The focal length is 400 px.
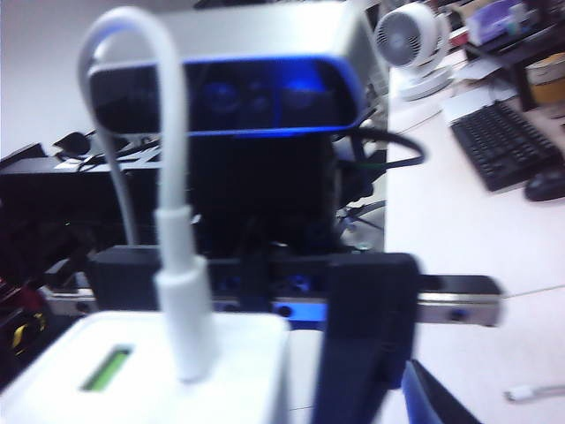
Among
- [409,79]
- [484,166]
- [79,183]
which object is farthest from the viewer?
[409,79]

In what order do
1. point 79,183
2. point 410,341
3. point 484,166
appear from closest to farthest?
point 410,341 < point 79,183 < point 484,166

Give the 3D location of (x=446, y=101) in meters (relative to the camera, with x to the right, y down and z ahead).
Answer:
(0.508, -0.351, 1.293)

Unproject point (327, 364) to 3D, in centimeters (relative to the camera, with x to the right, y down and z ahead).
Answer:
(1.1, 4.2, 11.1)

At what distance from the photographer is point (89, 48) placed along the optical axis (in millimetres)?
101

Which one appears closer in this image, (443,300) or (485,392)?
(443,300)

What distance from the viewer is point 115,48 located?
10.3 centimetres

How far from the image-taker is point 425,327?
22.45 inches

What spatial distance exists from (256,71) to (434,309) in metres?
0.102

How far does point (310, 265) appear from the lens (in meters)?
0.150

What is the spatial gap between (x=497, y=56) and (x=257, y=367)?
3.924ft

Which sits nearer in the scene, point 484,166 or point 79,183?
point 79,183

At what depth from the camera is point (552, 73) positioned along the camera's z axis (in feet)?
2.746

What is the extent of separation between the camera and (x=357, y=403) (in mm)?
110

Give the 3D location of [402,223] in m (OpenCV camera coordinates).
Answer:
(0.235, 0.025, 0.826)

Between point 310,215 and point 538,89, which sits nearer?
point 310,215

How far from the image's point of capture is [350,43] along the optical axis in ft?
0.331

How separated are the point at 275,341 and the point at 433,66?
1601mm

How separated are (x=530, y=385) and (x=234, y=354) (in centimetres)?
48.5

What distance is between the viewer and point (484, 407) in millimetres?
438

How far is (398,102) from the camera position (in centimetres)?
157.2

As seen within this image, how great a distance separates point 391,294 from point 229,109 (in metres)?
0.072

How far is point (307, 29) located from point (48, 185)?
1.038 feet
